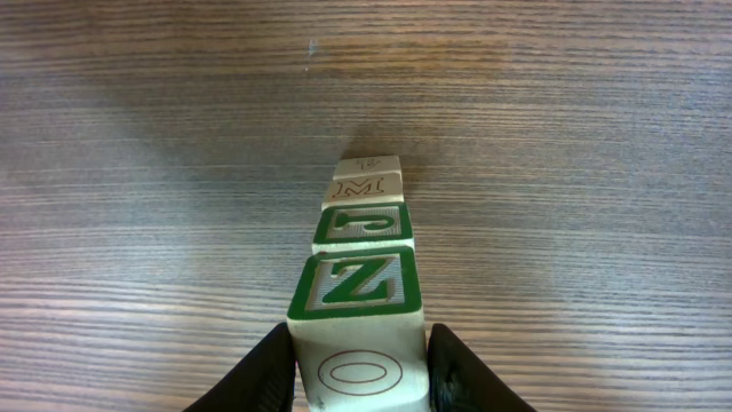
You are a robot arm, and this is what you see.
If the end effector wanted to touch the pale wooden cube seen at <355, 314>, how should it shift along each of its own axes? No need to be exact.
1 mm left, 17 mm up, 9 mm back.
